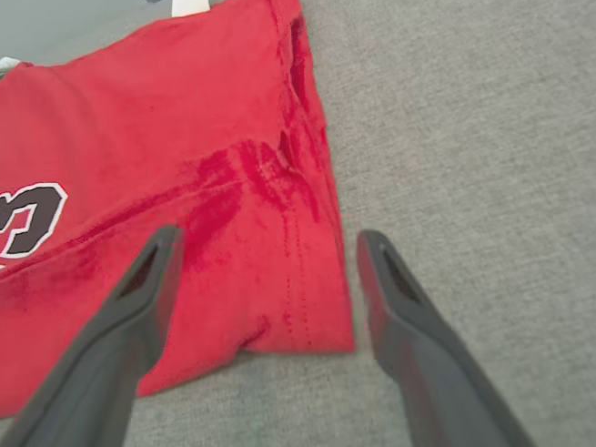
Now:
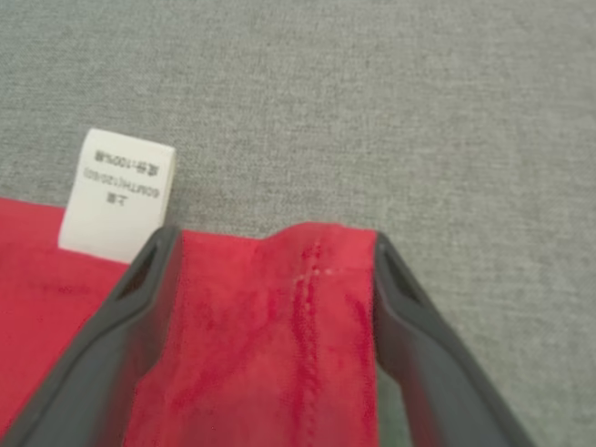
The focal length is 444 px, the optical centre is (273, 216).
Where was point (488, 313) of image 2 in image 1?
[335, 93]
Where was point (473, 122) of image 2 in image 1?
[319, 20]
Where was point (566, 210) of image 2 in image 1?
[373, 36]
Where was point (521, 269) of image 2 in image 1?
[351, 69]
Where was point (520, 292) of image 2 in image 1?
[351, 79]
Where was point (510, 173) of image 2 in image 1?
[341, 33]
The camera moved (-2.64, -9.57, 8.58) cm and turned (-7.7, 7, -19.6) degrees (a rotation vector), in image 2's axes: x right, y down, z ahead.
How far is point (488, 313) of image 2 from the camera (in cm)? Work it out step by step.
Match in image 1: (335, 93)
Lens distortion: small
With the camera's turn undone = (335, 93) rotated by (7.7, -7, 19.6) degrees = (332, 50)
Parallax in y = 50 − 313 = -263 px
Pixels from centre = 50 − 216 = -166 px
Depth = (focal length × move down − pixels from centre × move ahead) / parallax = (444 × (-9.57) − (-166) × 8.58) / (-263) = (-4249.08 − (-1424.28)) / (-263) = -2824.8 / (-263) = 10.7 cm
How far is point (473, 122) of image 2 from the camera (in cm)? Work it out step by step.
Match in image 1: (319, 20)
Lens distortion: small
With the camera's turn undone = (319, 20) rotated by (7.7, -7, 19.6) degrees = (344, -32)
Parallax in y = -32 − 122 = -154 px
Pixels from centre = -32 − 216 = -248 px
Depth = (focal length × move down − pixels from centre × move ahead) / parallax = (444 × (-9.57) − (-248) × 8.58) / (-154) = (-4249.08 − (-2127.84)) / (-154) = -2121.24 / (-154) = 13.8 cm
